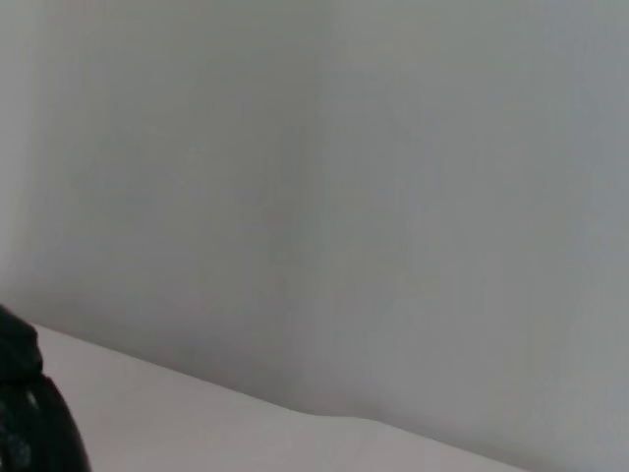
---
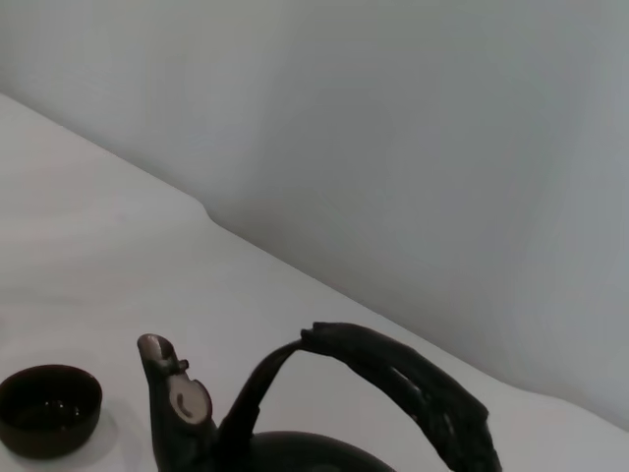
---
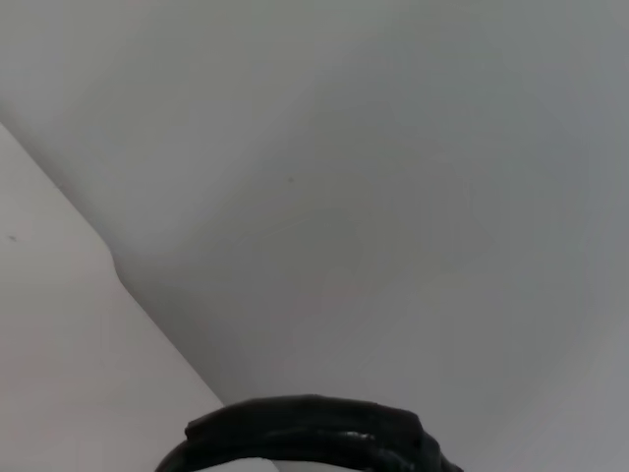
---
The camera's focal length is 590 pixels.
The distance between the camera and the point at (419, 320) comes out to 431 mm.
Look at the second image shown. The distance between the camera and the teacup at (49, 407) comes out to 332 mm.
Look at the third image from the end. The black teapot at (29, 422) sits 122 mm from the camera.
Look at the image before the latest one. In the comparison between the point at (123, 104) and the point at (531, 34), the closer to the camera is the point at (531, 34).
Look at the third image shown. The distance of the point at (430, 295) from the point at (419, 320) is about 20 mm.
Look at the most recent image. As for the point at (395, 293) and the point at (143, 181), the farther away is the point at (143, 181).
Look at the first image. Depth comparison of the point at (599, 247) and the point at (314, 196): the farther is the point at (314, 196).
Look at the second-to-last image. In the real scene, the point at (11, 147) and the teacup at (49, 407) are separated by 432 mm, point to point.
